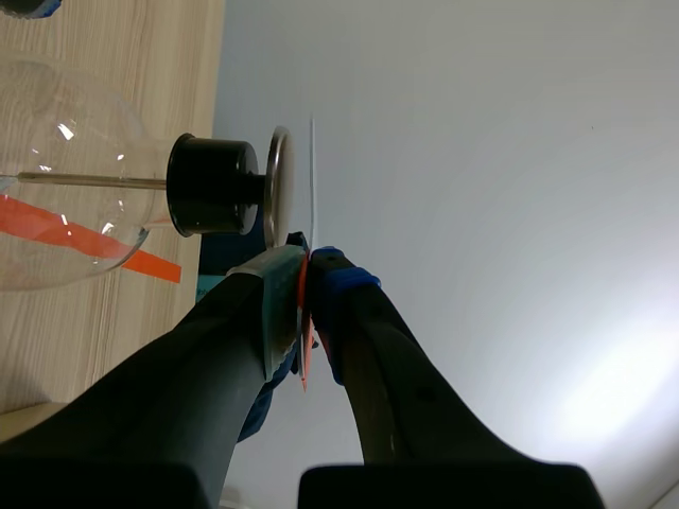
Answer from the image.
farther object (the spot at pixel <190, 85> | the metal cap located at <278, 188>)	spot at pixel <190, 85>
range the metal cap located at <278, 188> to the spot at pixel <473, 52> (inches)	32.7
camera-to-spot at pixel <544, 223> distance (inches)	41.0
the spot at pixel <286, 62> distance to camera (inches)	32.9
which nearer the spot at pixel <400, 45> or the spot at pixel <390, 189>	spot at pixel <400, 45>
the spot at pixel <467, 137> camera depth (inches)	36.4
